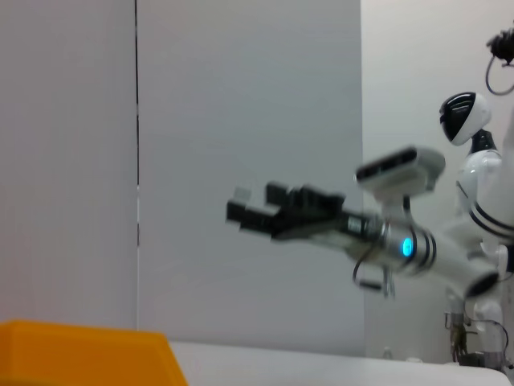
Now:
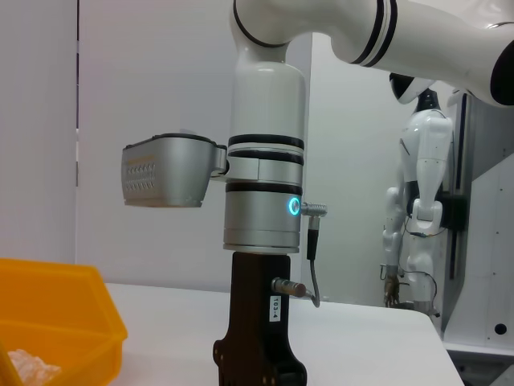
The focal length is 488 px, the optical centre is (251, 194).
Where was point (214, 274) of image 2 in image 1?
[273, 332]
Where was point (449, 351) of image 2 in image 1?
out of view
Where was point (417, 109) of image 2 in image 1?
[471, 151]
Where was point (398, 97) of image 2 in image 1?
[451, 139]
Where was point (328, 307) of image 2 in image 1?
[396, 367]
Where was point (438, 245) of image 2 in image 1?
[505, 291]
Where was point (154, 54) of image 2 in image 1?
[209, 117]
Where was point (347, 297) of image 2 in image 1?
[410, 348]
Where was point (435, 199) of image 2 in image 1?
[499, 242]
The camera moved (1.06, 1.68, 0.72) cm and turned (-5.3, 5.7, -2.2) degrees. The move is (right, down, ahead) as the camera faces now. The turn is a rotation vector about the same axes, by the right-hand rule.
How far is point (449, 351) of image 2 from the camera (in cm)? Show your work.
Same point in image 1: out of view, so can't triangulate
Depth by eye ~ 193.6 cm
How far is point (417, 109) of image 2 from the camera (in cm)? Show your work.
Same point in image 1: (471, 151)
Lens distortion: small
Corrected for the turn = (471, 151) rotated by (5.3, -5.7, 2.2) degrees = (419, 115)
Disparity in y = 115 - 109 = 6 px, too small to triangulate
Depth by eye ~ 204.2 cm
